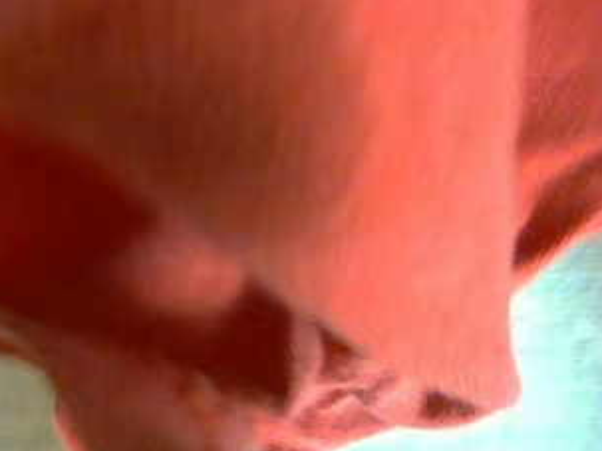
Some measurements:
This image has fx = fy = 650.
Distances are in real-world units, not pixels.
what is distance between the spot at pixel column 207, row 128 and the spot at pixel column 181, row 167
0.007 m
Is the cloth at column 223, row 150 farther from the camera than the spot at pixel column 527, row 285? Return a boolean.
false
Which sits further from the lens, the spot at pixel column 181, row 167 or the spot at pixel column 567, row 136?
the spot at pixel column 567, row 136
